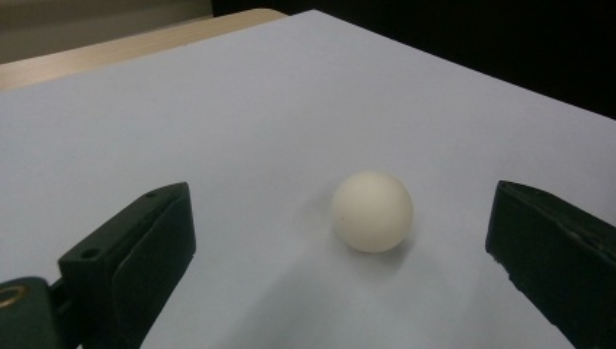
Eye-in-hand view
the ball at 371,211 how wide
In centimeters, please. No need to be exact.
Approximately 4 cm
what depth is the ball at 371,211 at
In centimeters, please. No need to be exact.
Approximately 14 cm
